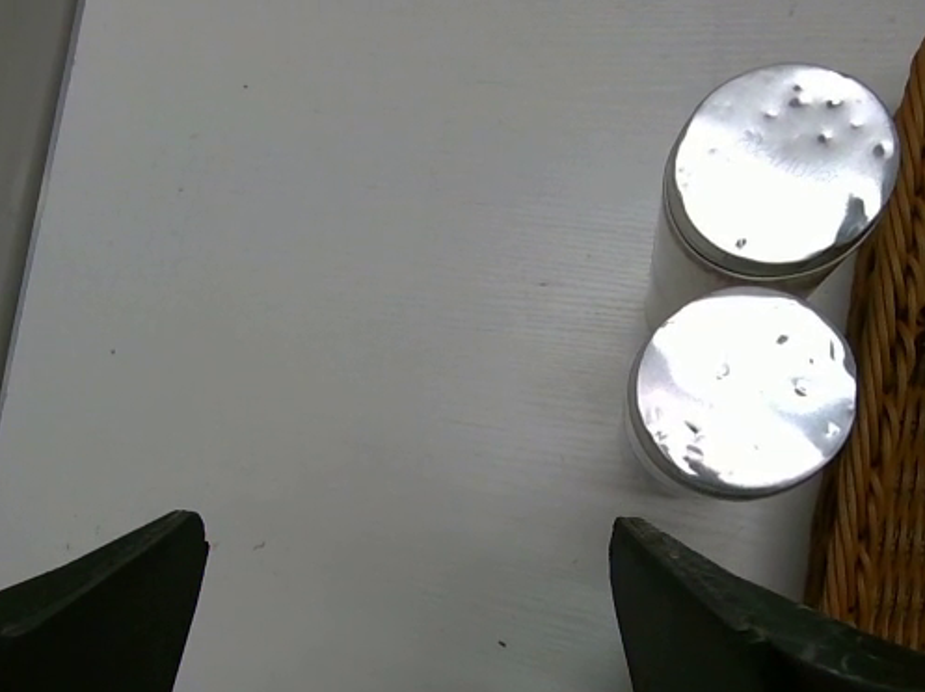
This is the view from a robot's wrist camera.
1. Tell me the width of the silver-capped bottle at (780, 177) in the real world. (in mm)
56
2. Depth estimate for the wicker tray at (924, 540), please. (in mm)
309
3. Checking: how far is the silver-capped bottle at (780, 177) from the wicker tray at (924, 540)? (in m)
0.197
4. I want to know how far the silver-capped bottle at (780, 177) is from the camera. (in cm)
19.6
